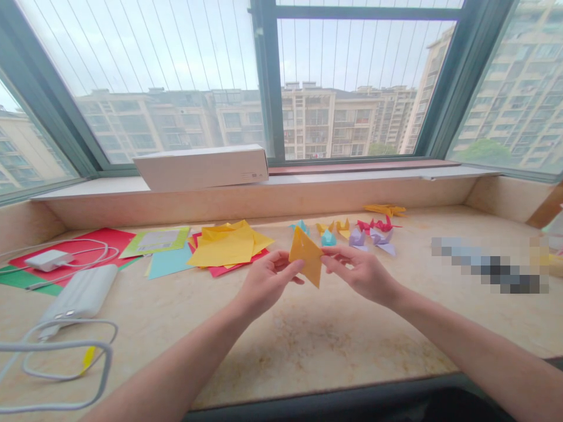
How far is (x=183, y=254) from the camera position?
1.582 feet

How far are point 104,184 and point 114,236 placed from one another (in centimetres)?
30.6

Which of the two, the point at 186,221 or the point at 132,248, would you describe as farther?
the point at 186,221

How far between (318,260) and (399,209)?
1.635ft

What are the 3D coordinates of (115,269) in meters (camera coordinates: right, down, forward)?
(-0.372, 0.175, 0.433)

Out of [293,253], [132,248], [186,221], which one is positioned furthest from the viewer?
[186,221]

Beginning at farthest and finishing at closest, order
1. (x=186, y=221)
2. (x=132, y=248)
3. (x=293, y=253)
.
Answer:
(x=186, y=221), (x=132, y=248), (x=293, y=253)

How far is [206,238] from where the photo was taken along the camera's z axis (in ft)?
1.73

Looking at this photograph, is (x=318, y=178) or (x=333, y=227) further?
(x=318, y=178)

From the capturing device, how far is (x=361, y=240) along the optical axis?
474mm

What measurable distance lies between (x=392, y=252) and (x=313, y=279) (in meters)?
0.26

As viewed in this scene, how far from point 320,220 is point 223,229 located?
32.5cm

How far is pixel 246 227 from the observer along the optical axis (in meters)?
0.57

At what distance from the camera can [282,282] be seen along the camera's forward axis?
10.64 inches

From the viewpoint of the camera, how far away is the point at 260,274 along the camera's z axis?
0.904 ft

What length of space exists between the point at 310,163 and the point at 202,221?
553mm

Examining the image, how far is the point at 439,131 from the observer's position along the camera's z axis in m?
0.80

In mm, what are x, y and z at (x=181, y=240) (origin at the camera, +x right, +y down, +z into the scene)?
(-291, 114, 553)

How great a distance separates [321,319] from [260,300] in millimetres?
128

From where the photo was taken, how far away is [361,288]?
0.849 feet

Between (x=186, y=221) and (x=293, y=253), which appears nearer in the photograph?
(x=293, y=253)

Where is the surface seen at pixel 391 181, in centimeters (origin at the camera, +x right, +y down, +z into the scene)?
(38.5, -13.7, 63.3)

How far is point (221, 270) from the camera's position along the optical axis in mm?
419
